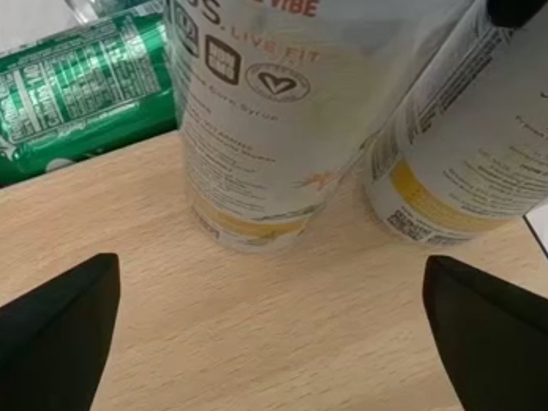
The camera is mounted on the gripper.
Q1. What is the Euclidean distance between the green can at (63, 97) and the spot at pixel (515, 113), in mm?
A1. 162

Q2. If you measured straight from the spot at pixel (495, 403) to the spot at pixel (499, 394) with a ruler, what would you get, in mm?
A2. 2

Q3. Judge whether the green can at (63, 97) lies more than 420 mm away from the camera.
A3. Nope

Q4. What's the front-to-back distance from the spot at pixel (499, 394) to the spot at pixel (225, 293), relative to the camera, in mm?
A4. 112

Q5. How far is the spot at pixel (458, 335) located from the spot at pixel (221, 57), in mm?
A5. 67

Q6. quick q: the spot at pixel (221, 57) farther from cam than the spot at pixel (515, 113)?
A6. Nope

